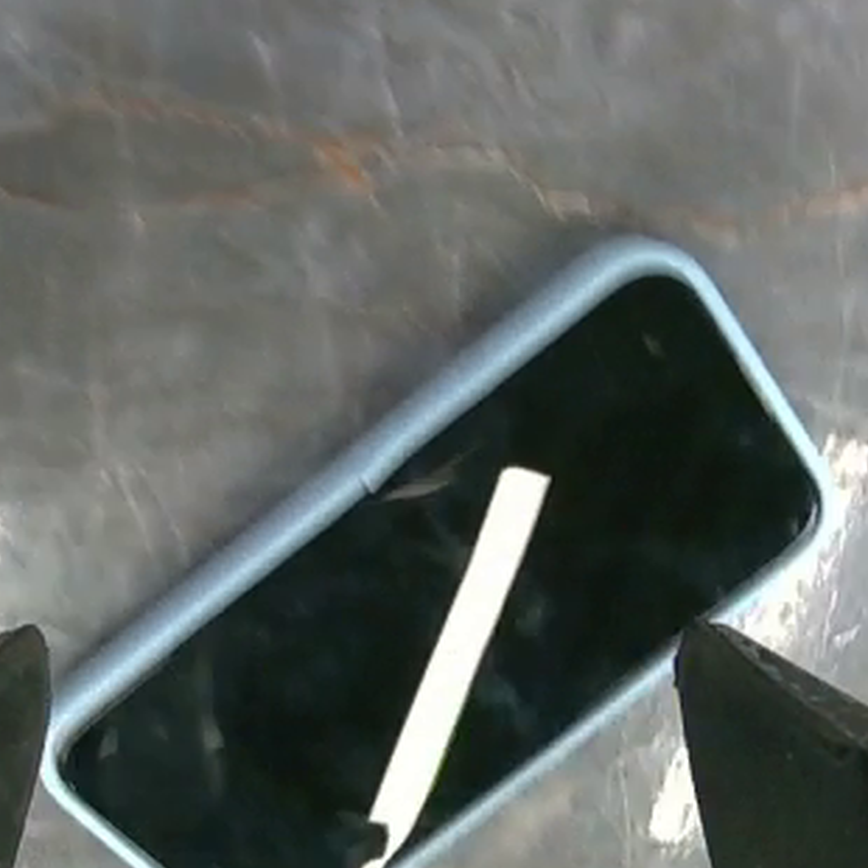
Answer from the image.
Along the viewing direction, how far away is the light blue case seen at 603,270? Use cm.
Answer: 18.8 cm
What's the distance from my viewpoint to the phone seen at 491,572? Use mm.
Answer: 203 mm
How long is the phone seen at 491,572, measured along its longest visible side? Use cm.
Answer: 14.9 cm
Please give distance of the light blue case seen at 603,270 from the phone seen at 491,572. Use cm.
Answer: 5.8 cm
